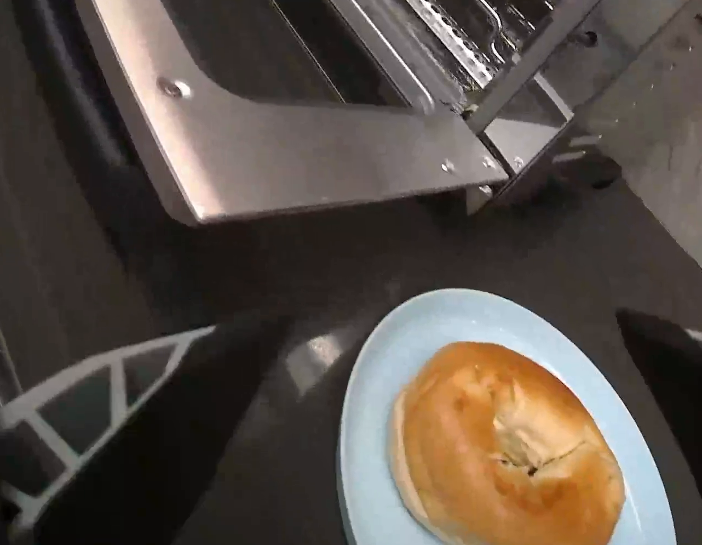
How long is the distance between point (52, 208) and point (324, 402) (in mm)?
129

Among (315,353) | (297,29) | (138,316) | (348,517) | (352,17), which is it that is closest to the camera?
(348,517)

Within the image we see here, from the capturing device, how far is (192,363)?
0.094 metres

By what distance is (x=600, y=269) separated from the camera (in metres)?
0.408

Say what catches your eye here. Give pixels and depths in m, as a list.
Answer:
- bagel (508,457): 0.203 m

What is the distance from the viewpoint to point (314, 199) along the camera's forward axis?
175 millimetres

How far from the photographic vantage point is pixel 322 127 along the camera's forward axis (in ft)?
0.665

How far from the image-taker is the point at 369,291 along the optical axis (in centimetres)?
27.0

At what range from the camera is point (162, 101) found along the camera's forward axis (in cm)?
16.4

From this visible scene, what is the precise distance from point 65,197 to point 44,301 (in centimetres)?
4.7

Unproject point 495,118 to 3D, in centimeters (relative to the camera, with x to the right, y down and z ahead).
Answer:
(7.9, -8.5, 28.2)

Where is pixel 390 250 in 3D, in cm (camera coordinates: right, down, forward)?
(2.0, -1.1, 29.4)

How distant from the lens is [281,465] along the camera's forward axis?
200 mm

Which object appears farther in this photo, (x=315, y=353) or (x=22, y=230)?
(x=315, y=353)

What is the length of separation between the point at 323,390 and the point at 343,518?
5.0 centimetres

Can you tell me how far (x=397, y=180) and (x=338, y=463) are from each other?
107mm

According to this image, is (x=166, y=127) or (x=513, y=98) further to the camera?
(x=513, y=98)

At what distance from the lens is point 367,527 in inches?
7.62
